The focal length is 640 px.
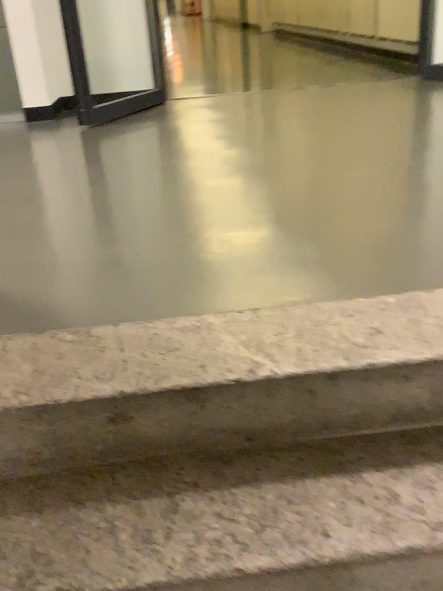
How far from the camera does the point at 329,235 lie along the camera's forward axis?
6.04 feet

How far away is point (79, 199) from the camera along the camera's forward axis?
96.1 inches

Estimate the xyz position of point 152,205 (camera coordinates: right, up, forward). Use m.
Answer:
(-0.24, 0.32, 2.27)

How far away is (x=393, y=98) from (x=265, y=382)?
3.28m

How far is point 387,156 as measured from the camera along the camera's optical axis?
2623 mm

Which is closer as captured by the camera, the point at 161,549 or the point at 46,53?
the point at 161,549

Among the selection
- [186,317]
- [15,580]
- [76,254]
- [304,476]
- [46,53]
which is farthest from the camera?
[46,53]

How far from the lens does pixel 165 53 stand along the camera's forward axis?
464 cm

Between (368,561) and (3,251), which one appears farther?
(3,251)

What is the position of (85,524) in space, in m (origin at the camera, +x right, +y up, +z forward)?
(-0.23, -0.39, 1.08)

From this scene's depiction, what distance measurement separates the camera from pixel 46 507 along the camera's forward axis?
1.13 metres

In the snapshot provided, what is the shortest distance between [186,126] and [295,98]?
1039 millimetres

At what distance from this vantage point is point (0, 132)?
13.6 feet

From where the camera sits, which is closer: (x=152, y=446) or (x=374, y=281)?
(x=152, y=446)

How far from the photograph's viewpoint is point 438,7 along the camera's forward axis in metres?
4.58

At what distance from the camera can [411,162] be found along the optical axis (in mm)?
2499

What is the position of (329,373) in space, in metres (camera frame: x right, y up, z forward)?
(0.20, -0.14, 1.19)

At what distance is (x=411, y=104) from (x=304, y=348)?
2.87 meters

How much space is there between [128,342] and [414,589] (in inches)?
28.1

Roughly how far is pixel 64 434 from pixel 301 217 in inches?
43.6

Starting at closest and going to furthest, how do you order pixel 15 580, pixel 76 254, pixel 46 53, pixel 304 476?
1. pixel 15 580
2. pixel 304 476
3. pixel 76 254
4. pixel 46 53

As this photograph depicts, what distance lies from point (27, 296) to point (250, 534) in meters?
0.89

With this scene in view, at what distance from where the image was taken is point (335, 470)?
3.84ft
